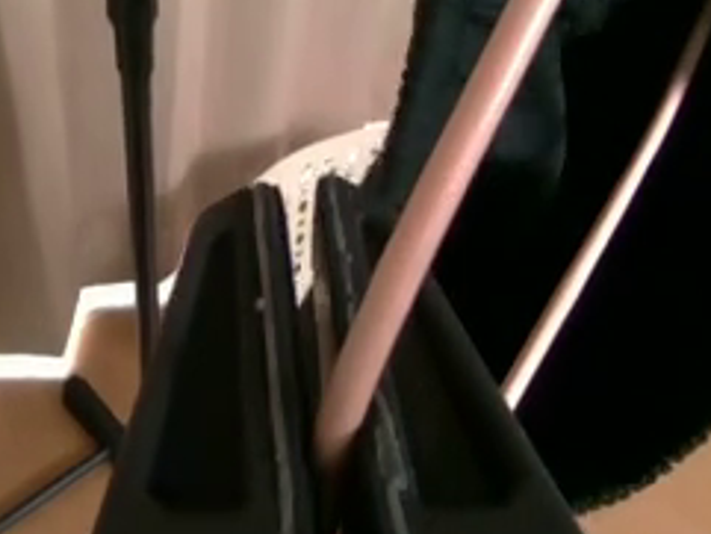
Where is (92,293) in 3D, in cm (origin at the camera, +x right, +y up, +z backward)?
(-39.2, -3.8, -140.5)

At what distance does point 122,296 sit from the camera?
143.3cm

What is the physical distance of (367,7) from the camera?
137.2 centimetres

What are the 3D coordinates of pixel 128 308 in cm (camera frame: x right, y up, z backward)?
(-34.8, -6.2, -145.0)

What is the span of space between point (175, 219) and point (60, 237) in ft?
0.671

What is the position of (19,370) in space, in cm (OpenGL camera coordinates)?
(-47.9, -14.7, -132.7)

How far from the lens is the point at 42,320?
4.116 ft

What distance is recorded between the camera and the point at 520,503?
0.084 metres

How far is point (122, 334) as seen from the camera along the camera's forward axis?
1421mm

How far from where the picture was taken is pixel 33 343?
1.294 m

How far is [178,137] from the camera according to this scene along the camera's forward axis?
1247mm

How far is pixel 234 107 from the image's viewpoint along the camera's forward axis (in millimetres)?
1314

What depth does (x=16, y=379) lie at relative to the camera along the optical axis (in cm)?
134.8
